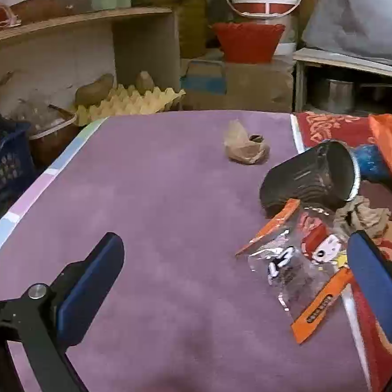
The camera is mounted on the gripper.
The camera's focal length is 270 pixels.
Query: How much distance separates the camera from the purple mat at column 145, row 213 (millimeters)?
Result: 267 millimeters.
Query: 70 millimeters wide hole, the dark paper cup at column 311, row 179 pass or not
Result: Yes.
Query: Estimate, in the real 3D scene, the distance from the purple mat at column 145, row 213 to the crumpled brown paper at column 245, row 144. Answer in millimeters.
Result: 145 millimeters.
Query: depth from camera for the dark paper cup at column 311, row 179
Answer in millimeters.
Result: 223 millimeters.
